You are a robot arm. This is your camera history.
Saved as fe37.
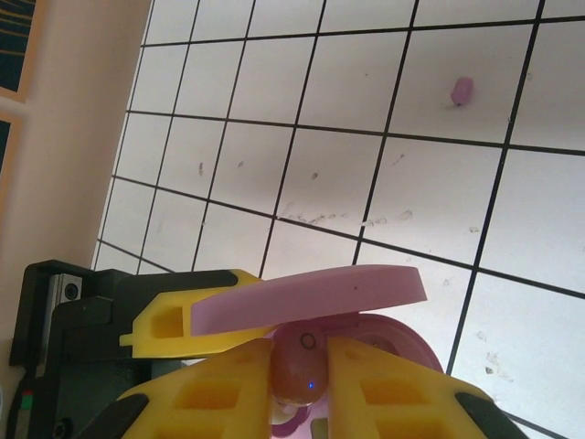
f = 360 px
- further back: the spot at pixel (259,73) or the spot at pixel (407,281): The spot at pixel (259,73)
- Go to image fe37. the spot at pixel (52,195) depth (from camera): 547 mm
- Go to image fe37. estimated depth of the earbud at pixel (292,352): 84 mm
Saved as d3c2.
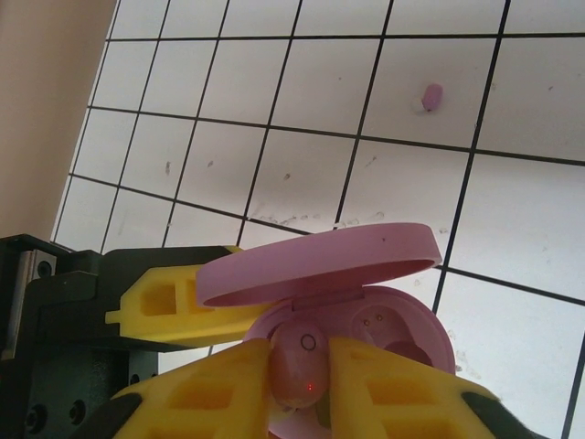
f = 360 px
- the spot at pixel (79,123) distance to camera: 519 mm
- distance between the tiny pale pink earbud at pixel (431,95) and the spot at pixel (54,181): 523 mm
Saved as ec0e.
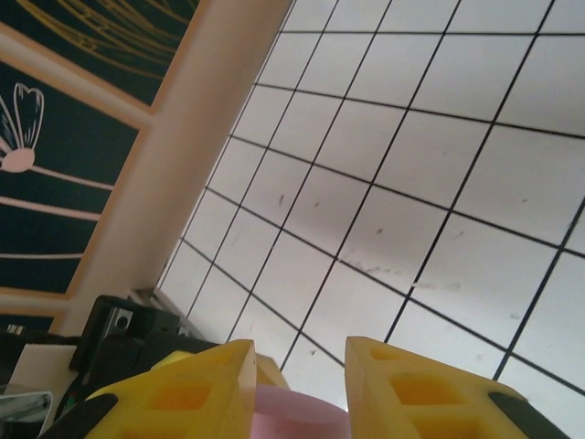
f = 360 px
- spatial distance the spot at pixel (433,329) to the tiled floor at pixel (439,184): 151 mm
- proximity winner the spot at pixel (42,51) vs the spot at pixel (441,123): The spot at pixel (441,123)
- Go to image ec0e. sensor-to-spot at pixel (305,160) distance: 511 mm
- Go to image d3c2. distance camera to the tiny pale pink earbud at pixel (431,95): 305 mm
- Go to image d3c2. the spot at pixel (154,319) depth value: 102 mm
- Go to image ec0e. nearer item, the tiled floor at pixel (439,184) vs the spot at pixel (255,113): The tiled floor at pixel (439,184)
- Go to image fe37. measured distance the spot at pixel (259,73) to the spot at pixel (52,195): 376 mm
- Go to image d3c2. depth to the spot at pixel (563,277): 261 mm
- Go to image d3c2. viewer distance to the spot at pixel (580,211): 261 mm
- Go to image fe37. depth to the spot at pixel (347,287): 72 mm
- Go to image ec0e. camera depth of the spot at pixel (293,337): 446 mm
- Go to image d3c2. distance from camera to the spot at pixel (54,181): 529 mm
